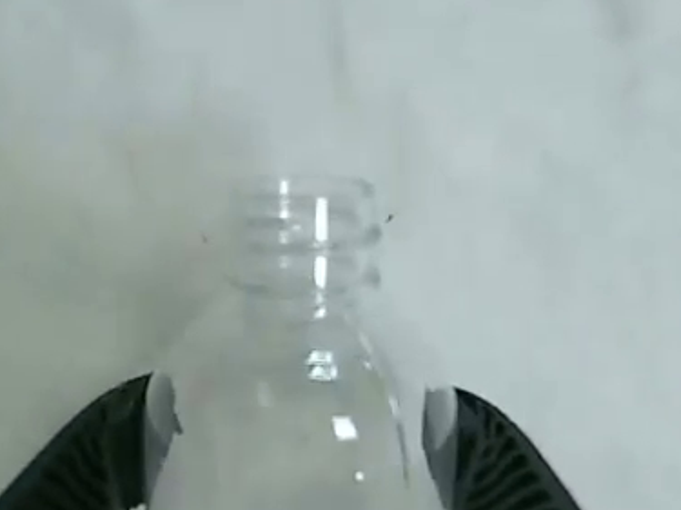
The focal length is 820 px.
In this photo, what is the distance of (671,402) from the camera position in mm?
146

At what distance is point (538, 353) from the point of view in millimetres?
142

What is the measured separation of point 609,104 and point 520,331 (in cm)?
4.0

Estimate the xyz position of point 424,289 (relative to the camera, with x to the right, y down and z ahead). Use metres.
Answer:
(0.014, 0.006, 0.139)

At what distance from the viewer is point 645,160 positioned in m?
0.14

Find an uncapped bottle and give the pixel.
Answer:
(305,229)

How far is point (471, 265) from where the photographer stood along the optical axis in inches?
5.48

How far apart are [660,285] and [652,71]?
36 mm

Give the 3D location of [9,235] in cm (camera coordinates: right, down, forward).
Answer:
(-5.4, -0.3, 13.2)

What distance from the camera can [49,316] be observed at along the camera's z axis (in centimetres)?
13.5

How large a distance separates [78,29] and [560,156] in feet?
0.26

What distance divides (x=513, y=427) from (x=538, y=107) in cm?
5.3

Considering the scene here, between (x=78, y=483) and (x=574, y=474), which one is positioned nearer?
(x=78, y=483)

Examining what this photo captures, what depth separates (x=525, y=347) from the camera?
5.59 inches

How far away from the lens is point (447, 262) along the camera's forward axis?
13.9 centimetres

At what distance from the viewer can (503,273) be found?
0.460ft
